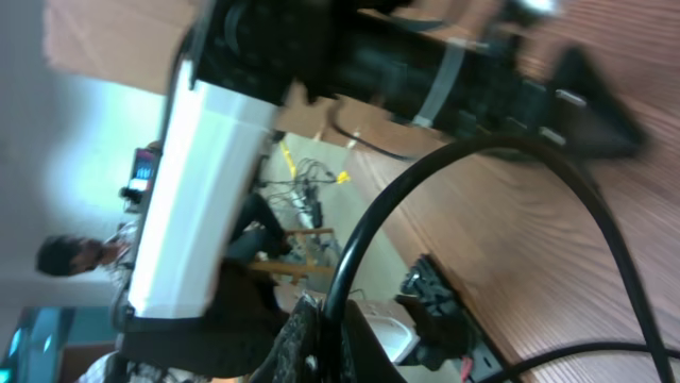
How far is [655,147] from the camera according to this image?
0.389 meters

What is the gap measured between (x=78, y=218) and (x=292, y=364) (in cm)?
484.7

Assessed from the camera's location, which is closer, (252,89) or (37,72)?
(252,89)

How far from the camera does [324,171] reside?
2.852 m

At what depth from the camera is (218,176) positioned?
0.222m

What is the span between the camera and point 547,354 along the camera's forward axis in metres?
0.444

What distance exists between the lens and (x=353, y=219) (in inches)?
93.07

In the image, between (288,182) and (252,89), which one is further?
(288,182)

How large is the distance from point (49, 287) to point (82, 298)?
385mm

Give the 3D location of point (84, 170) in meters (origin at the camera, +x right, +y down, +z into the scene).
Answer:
(-2.671, -0.200, 3.615)

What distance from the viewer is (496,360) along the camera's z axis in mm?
483

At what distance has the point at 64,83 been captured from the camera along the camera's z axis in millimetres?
3117

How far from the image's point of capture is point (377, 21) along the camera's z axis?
21.8cm

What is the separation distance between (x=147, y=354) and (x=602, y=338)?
1.570 feet

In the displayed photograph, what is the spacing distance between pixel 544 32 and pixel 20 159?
445.7 cm

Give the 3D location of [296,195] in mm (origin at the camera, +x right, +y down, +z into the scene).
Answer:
(-369, 52, 3201)

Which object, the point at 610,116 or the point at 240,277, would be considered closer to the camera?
the point at 610,116

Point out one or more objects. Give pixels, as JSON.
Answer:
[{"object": "person", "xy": [66, 257]}]
